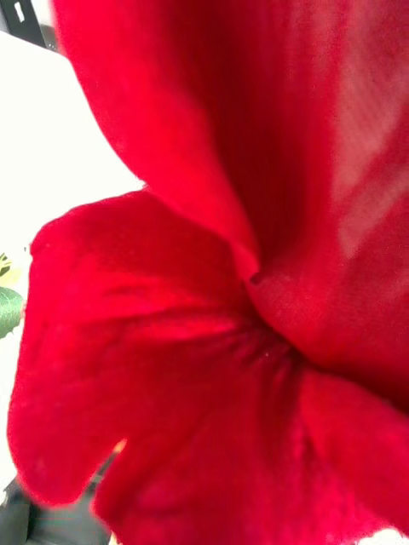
Please determine whether the surface at (48, 110) is closer to the camera than the surface at (17, 147).

no

Please determine whether the surface at (14, 82) is closer to the camera than the surface at (60, 103).

yes

Please determine whether the surface at (25, 65) is closer to the camera than the surface at (25, 206).

no

how far away is the surface at (48, 110) from the surface at (14, 82)

7.3 cm

dist the surface at (25, 65) to the surface at (25, 206)?

28.7 cm

